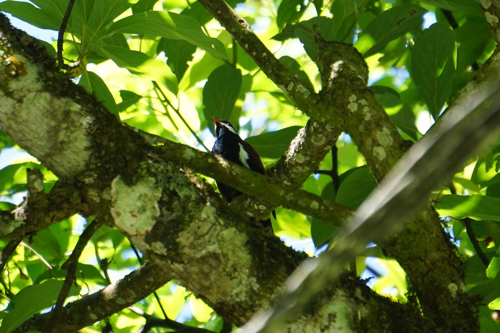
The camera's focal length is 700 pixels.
width of the thin twig at x=471, y=233?
11 mm

What's the span of the green leaf at x=170, y=29 along its longest direction?
[A] 98 mm [B] 173 mm [C] 55 mm [D] 307 mm
[B] 173 mm

What depth would a depth sensor at the camera report for the green leaf at x=170, y=29?
[A] 1600 mm [B] 1098 mm
[B] 1098 mm

Estimate, in the real 3D scene, the distance from the thick tree branch at x=256, y=185 to the thin twig at x=471, y=233.
[A] 205 mm [B] 444 mm
[B] 444 mm

